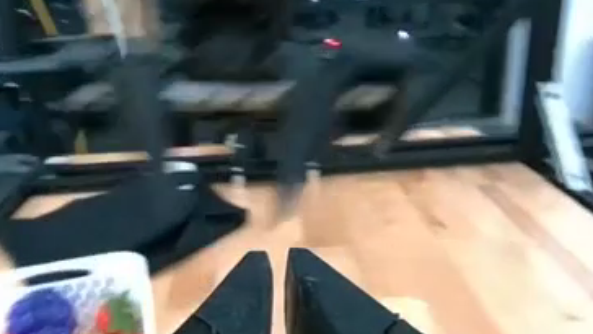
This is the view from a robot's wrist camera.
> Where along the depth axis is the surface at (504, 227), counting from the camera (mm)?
616
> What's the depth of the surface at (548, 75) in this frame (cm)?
75.0
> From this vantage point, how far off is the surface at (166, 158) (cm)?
26.3
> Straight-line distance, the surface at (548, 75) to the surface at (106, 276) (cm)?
63.0
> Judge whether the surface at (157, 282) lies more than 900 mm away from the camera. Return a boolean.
false
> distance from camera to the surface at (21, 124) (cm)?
296.1
